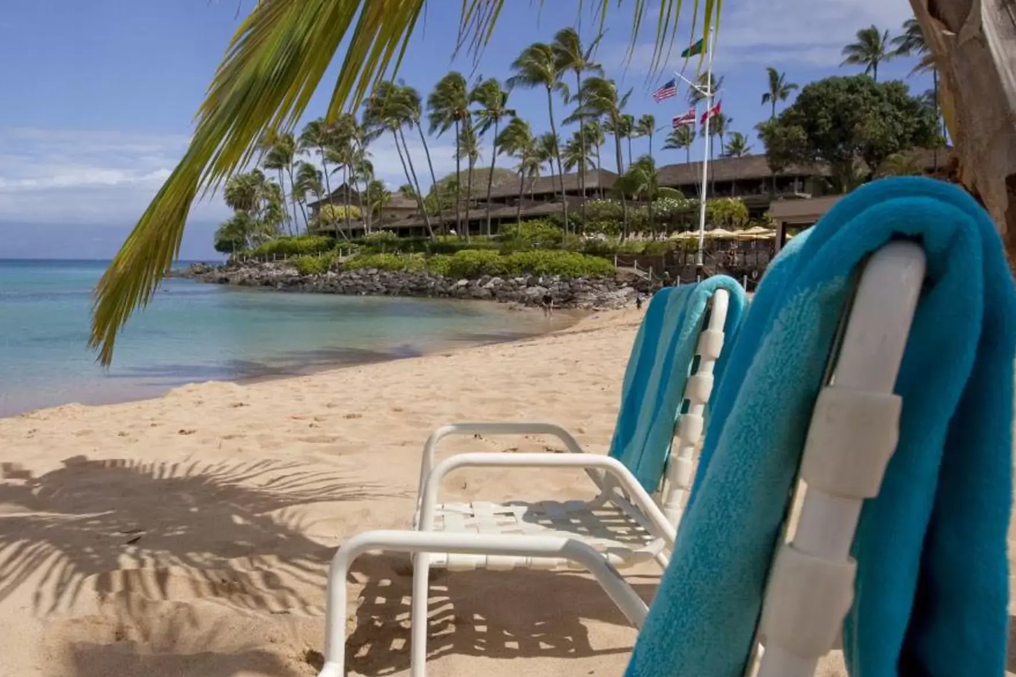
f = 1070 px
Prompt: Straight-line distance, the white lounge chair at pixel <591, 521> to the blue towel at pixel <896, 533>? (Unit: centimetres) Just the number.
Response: 119.5

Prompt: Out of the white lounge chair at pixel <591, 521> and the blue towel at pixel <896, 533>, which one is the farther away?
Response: white lounge chair

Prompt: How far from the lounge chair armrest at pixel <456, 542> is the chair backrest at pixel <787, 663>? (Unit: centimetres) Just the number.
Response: 63.1

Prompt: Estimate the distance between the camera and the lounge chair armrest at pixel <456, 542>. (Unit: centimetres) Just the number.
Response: 130.0

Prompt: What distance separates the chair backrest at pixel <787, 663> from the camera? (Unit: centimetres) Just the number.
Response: 70.8

